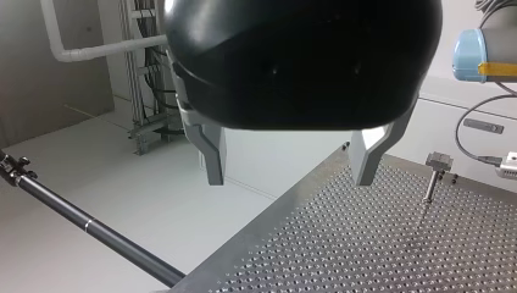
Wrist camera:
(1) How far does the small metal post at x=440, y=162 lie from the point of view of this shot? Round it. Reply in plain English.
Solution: 70 centimeters, roughly.
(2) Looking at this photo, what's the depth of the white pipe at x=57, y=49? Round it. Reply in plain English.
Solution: I'd estimate 188 centimeters.
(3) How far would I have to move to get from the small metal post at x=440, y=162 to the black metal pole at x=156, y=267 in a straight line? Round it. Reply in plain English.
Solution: The distance is about 55 centimeters.
